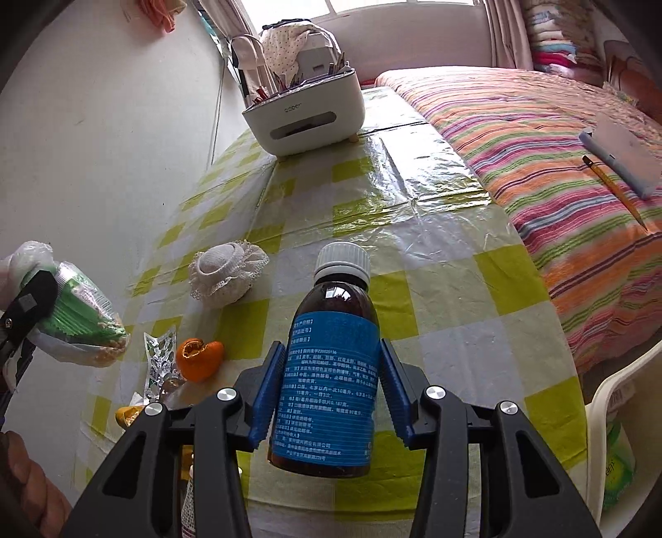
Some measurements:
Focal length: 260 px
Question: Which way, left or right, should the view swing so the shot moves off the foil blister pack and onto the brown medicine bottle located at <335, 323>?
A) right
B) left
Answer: A) right

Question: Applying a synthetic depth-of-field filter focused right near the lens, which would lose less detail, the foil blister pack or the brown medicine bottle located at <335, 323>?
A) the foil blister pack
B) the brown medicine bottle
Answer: B) the brown medicine bottle

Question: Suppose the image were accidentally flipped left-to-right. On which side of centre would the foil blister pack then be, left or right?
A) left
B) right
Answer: B) right

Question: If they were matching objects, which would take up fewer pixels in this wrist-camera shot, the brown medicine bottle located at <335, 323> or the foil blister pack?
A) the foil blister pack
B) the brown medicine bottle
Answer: A) the foil blister pack

